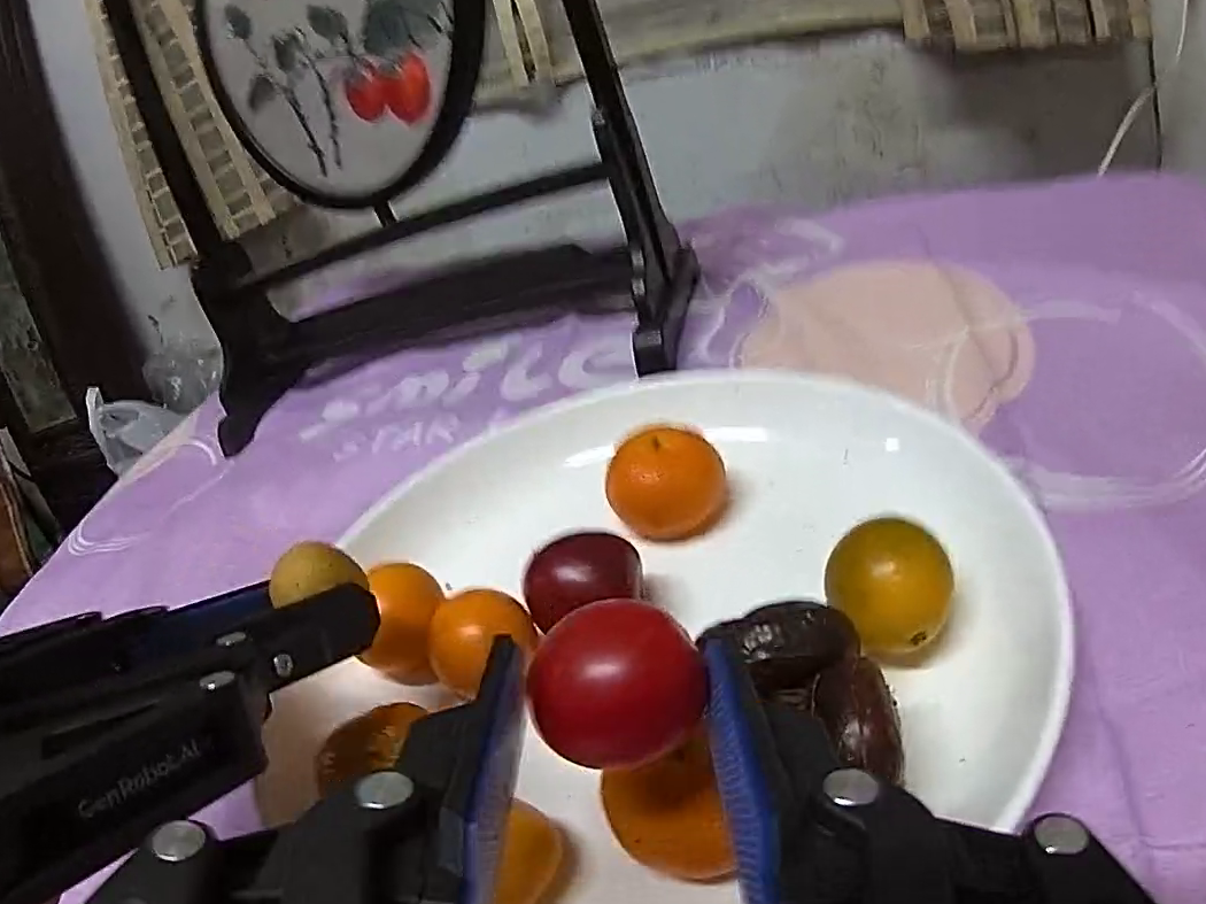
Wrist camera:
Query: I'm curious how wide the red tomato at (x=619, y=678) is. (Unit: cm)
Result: About 3.0 cm.
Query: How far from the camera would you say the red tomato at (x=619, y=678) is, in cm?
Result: About 11.1 cm.
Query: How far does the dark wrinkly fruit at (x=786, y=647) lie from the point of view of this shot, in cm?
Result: About 16.3 cm.
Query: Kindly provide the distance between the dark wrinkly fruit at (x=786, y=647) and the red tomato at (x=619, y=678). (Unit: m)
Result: About 0.066 m.
